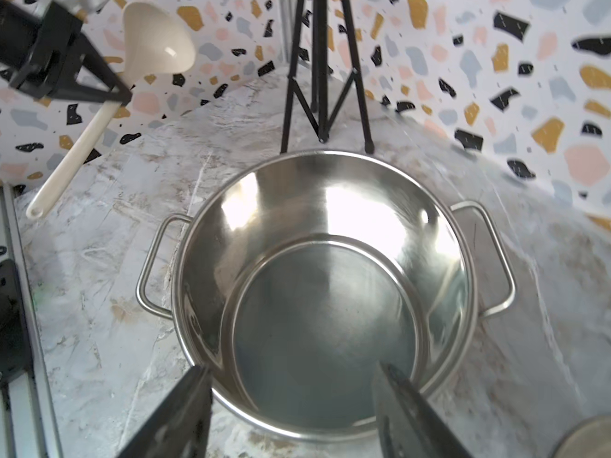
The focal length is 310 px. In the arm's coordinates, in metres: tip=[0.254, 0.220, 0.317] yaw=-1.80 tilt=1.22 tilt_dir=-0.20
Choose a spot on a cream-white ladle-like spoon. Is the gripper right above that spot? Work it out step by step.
Cream-white ladle-like spoon: pixel (159, 44)
Spot straight below the gripper: (315, 449)
Offset right in the image ≈ -0.170 m
Offset up in the image ≈ 0.357 m
Image right, in the arm's axes = (cos(yaw), sin(yaw)) = (cos(-1.80), sin(-1.80)) = (-0.227, -0.974)
Image up, in the arm's axes = (-sin(yaw), cos(yaw)) = (0.974, -0.227)
Move = offset right · image right + offset up · image up = -0.170 · (-0.227, -0.974) + 0.357 · (0.974, -0.227) = (0.386, 0.085) m
Target = tip + move = (0.254, 0.220) + (0.386, 0.085) = (0.640, 0.305) m
Distance to move = √(0.386² + 0.085²) = 0.395 m
Lined up (within 0.02 m)? 0.395 ≥ 0.02, so no
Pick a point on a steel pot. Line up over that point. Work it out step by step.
Steel pot: pixel (324, 280)
Spot straight below the gripper: (315, 449)
Offset right in the image ≈ 0.015 m
Offset up in the image ≈ 0.199 m
Image right, in the arm's axes = (cos(yaw), sin(yaw)) = (cos(-1.80), sin(-1.80)) = (-0.227, -0.974)
Image up, in the arm's axes = (-sin(yaw), cos(yaw)) = (0.974, -0.227)
Move = offset right · image right + offset up · image up = 0.015 · (-0.227, -0.974) + 0.199 · (0.974, -0.227) = (0.190, -0.060) m
Target = tip + move = (0.254, 0.220) + (0.190, -0.060) = (0.444, 0.160) m
Distance to move = √(0.190² + (-0.060)²) = 0.199 m
Lined up before the move (within 0.02 m)? 0.199 ≥ 0.02, so no
